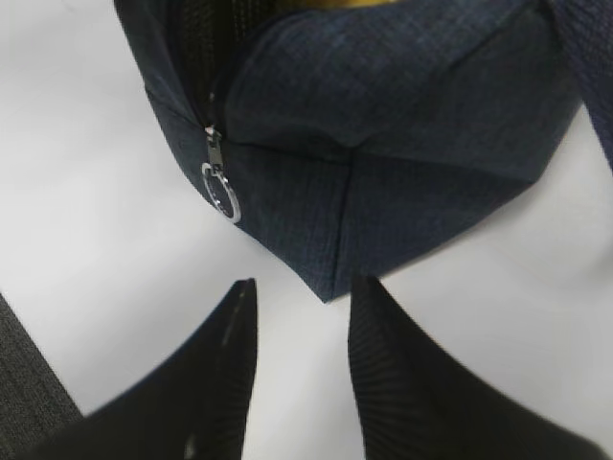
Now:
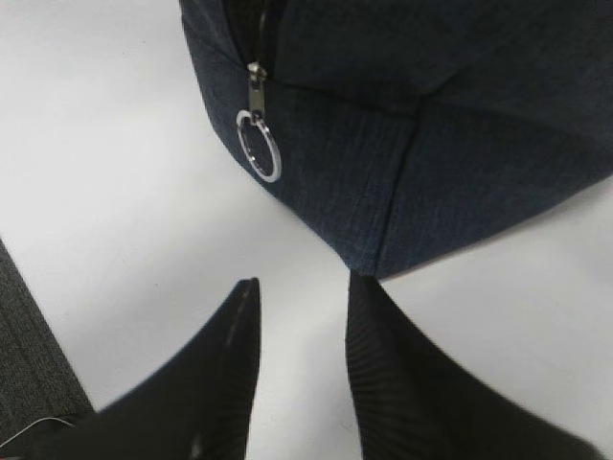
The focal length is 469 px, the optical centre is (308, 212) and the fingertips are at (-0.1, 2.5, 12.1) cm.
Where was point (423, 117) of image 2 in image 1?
[355, 163]
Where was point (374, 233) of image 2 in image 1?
[327, 259]
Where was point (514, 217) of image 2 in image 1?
[446, 234]
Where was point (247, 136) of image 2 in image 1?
[211, 183]
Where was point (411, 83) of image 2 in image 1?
[340, 139]
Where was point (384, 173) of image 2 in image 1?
[330, 209]
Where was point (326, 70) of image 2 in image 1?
[268, 133]
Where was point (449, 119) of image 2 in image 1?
[376, 163]
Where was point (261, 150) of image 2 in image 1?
[223, 196]
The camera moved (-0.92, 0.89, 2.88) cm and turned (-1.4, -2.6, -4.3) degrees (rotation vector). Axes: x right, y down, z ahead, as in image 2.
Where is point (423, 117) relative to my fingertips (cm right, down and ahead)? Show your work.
Same point in image 1: (355, 163)
Lens distortion: small
Corrected for the turn = (355, 163) rotated by (1.4, 2.6, 4.3) degrees = (381, 156)
Disparity in x = 381 - 423 = -42 px
Pixels from centre = 381 - 308 = 73 px
Depth = (focal length * move right - pixels from centre * move ahead) / disparity = (469 * (-0.92) - 73 * 2.88) / (-42) = (-431.48 - 210.24) / (-42) = -641.72 / (-42) = 15.3 cm
Right of the camera = (x - centre x) * depth / focal length = (423 - 308) * 15.3 / 469 = 3.8 cm
Down from the camera = (y - centre y) * depth / focal length = (117 - 212) * 15.3 / 469 = -3.1 cm
From the fingertips = (right, down, depth) - fingertips = (3.8, -3.1, 15.3) - (-0.1, 2.5, 12.1) = (3.9, -5.6, 3.2) cm
Between the fingers? no
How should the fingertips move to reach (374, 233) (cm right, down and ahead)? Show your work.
Same point in image 1: (327, 259)
Lens distortion: small
Corrected for the turn = (327, 259) rotated by (1.4, 2.6, 4.3) degrees = (345, 250)
Disparity in x = 345 - 374 = -29 px
Pixels from centre = 345 - 308 = 37 px
Depth = (focal length * move right - pixels from centre * move ahead) / disparity = (469 * (-0.92) - 37 * 2.88) / (-29) = (-431.48 - 106.56) / (-29) = -538.04 / (-29) = 18.6 cm
Right of the camera = (x - centre x) * depth / focal length = (374 - 308) * 18.6 / 469 = 2.6 cm
Down from the camera = (y - centre y) * depth / focal length = (233 - 212) * 18.6 / 469 = 0.8 cm
From the fingertips = (right, down, depth) - fingertips = (2.6, 0.8, 18.6) - (-0.1, 2.5, 12.1) = (2.7, -1.7, 6.5) cm
Between the fingers? no
